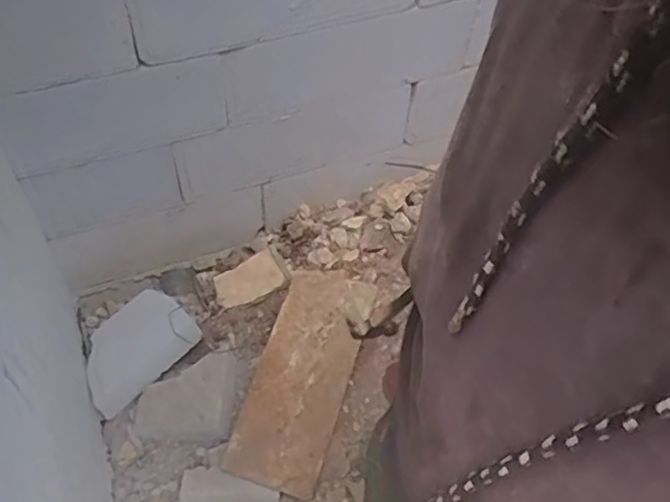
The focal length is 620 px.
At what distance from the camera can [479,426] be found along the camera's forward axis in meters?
0.305

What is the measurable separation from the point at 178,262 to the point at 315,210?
41.8cm

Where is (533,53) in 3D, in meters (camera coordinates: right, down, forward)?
(0.079, -0.079, 0.256)

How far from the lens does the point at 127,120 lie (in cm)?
131.7

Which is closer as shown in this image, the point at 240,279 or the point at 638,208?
the point at 638,208

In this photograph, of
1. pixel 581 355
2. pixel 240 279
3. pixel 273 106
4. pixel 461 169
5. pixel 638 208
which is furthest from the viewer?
pixel 240 279

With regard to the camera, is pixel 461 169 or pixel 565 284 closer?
pixel 565 284

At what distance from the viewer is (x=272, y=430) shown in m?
1.317

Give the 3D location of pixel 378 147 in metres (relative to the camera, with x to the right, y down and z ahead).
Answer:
(0.121, -0.289, 1.759)

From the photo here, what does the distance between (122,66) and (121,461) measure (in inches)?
33.82

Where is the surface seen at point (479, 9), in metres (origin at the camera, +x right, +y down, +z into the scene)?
(0.360, -0.604, 1.592)

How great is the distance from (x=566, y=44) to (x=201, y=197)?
1443 millimetres

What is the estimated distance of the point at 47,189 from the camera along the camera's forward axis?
134.4cm

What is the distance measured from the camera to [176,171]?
1.507m

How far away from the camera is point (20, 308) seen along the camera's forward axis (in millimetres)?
1526

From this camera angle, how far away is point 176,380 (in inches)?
55.35

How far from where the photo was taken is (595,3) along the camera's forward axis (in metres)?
0.223

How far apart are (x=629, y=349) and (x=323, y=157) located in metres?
1.516

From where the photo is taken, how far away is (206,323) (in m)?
1.590

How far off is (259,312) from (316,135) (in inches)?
19.24

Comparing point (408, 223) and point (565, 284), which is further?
point (408, 223)

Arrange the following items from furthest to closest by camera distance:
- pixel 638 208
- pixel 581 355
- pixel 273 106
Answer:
pixel 273 106
pixel 581 355
pixel 638 208

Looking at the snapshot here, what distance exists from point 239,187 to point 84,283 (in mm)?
489
